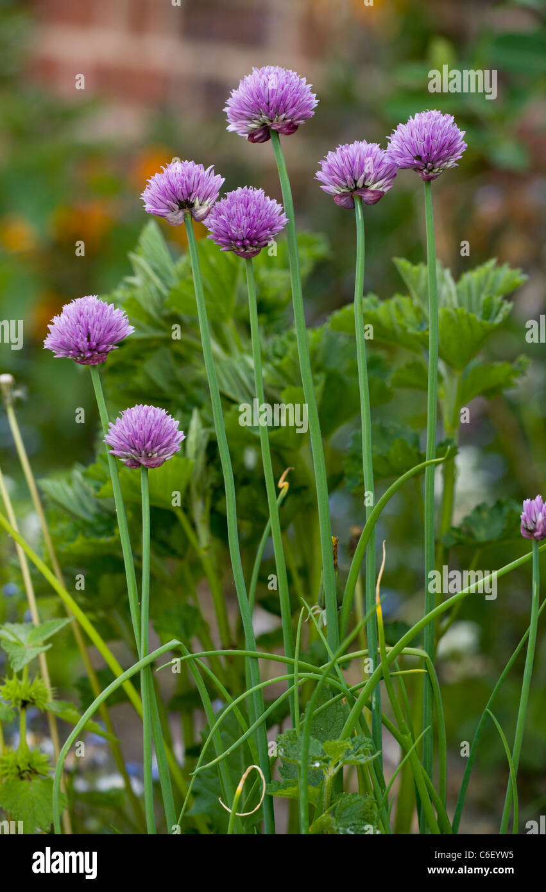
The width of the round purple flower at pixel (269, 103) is 3cm.
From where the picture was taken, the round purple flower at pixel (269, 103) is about 50cm away.
